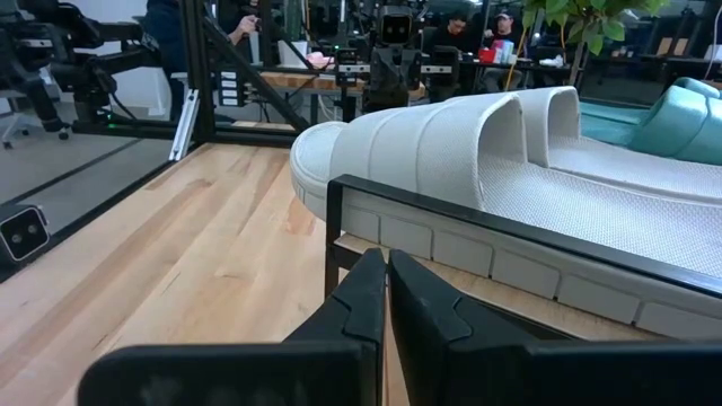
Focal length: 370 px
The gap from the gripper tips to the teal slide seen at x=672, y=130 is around 26.6 cm.
